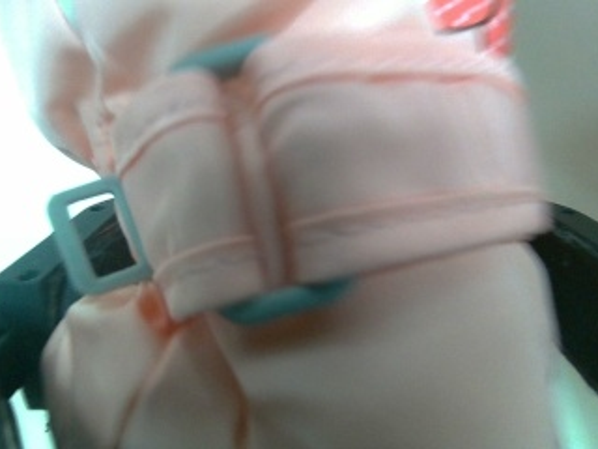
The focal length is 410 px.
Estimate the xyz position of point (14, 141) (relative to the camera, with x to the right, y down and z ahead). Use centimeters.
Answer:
(-9.9, -2.9, 14.0)

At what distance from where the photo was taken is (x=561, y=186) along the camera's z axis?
146mm

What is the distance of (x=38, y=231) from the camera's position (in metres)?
0.142

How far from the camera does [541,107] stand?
14.6 centimetres

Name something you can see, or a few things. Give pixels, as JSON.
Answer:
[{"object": "fabric", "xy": [324, 188]}]

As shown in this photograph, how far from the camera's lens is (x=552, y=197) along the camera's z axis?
146mm

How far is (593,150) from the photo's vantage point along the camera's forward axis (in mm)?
146

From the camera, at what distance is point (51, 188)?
141 mm

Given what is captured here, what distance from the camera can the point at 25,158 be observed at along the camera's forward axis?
0.140 m

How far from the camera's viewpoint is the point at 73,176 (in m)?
0.141
